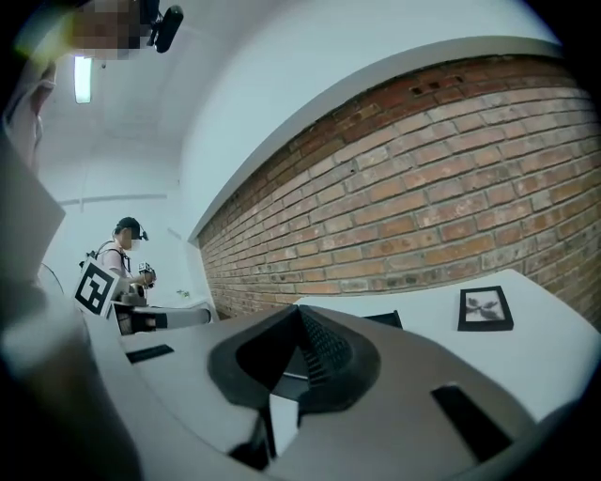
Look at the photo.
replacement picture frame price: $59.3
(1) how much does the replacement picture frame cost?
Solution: the replacement picture frame costs $59.3.
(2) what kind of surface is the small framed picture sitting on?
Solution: a white tabletop
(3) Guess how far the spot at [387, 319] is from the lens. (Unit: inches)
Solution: Maybe 8.0 in.
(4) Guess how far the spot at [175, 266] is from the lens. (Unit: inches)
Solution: Roughly 54.1 in from the viewpoint.
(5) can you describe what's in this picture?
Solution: a fisheye view over a gripper shows a white table with a small black-framed picture by a brick wall, and a person in a dark cap working off to the left.
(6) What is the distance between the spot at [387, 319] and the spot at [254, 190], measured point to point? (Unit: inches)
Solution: About 32.8 in apart.
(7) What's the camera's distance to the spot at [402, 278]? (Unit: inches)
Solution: Looks like 15.3 in.
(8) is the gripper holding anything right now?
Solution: no, it looks empty
